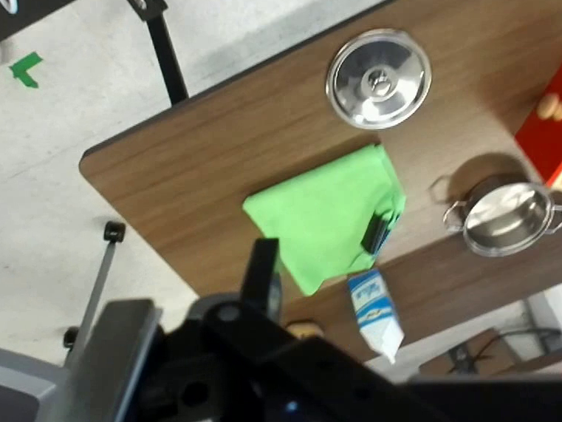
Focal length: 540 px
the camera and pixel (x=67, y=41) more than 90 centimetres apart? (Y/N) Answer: Y
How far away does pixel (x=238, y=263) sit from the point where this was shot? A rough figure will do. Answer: About 24 inches
